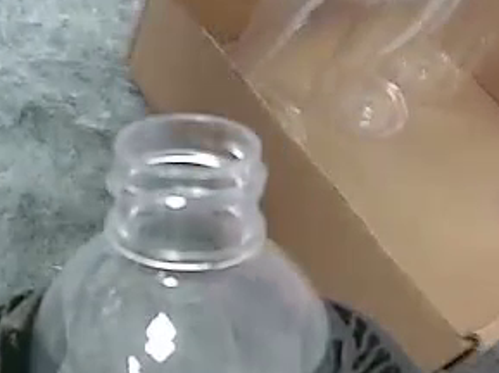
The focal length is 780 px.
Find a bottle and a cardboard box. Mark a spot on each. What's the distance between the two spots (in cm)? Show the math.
Bottle: at (182, 335), depth ~ 10.7 cm
Cardboard box: at (397, 230), depth ~ 28.9 cm
Difference in the image plane ~ 7.8 cm
Depth difference = 28.9 - 10.7 = 18.2 cm
Straight-line distance = sqrt(difference in the image plane**2 + depth difference**2) = sqrt(7.8**2 + 18.2**2) = 19.8 cm
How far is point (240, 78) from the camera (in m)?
0.238
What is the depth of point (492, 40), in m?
0.335
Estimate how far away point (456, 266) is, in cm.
28.7
